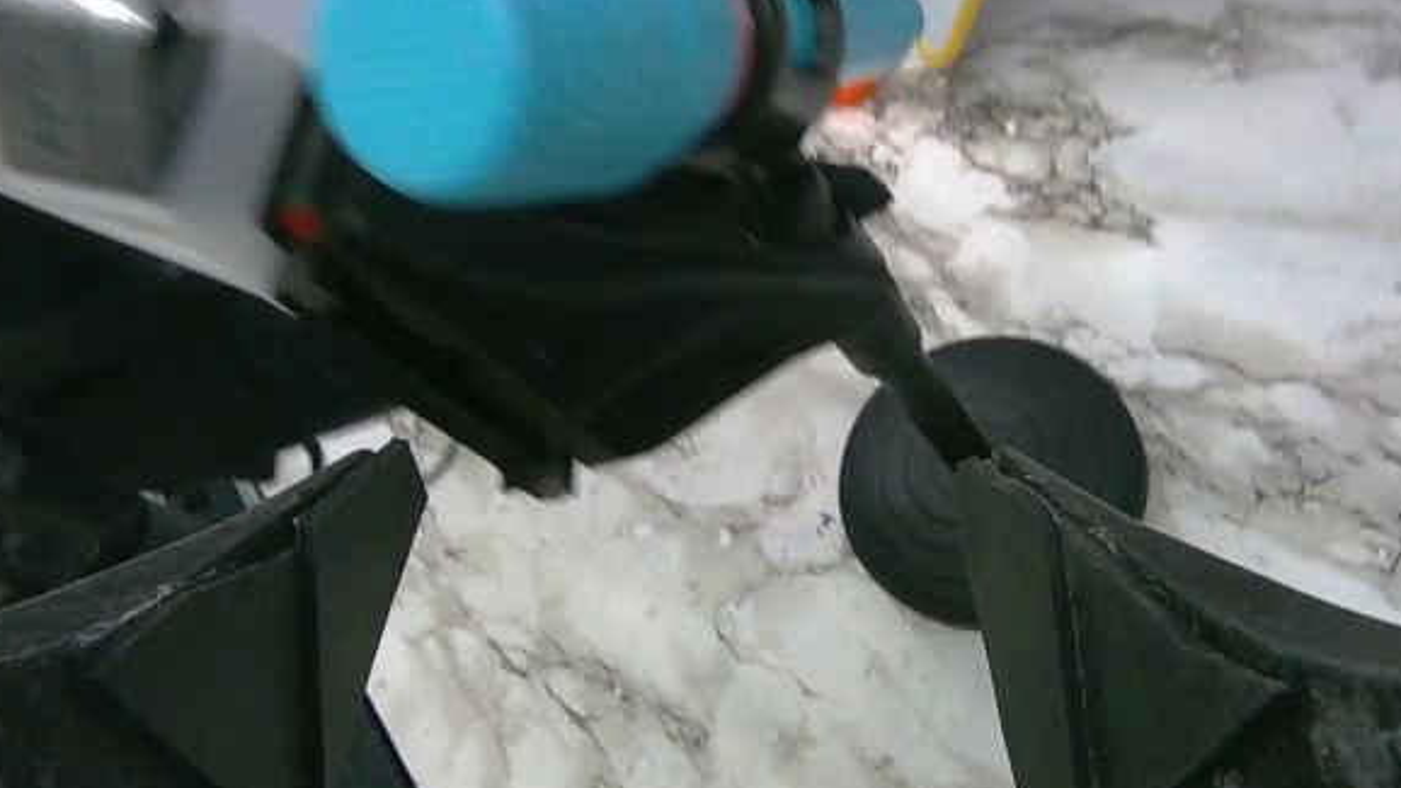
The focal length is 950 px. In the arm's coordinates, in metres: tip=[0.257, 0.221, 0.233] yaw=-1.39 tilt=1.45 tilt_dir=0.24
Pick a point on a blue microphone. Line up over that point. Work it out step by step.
Blue microphone: pixel (522, 49)
Where the gripper would land: (1022, 718)
Offset right in the picture ≈ 0.013 m (measured in the arm's xy plane; from this camera angle, the point appears left of the landing spot)
Offset up in the picture ≈ 0.025 m
Picture right, in the arm's axes = (cos(yaw), sin(yaw)) = (cos(-1.39), sin(-1.39)) = (0.180, -0.984)
Picture up, in the arm's axes = (-sin(yaw), cos(yaw)) = (0.984, 0.180)
Move = offset right × picture right + offset up × picture up = 0.013 × (0.180, -0.984) + 0.025 × (0.984, 0.180) = (0.027, -0.008) m
Goal = tip + move = (0.257, 0.221) + (0.027, -0.008) = (0.284, 0.213) m
Length of the move = √(0.027² + (-0.008)²) = 0.028 m
Lined up before the move (within 0.02 m)? 0.028 ≥ 0.02, so no
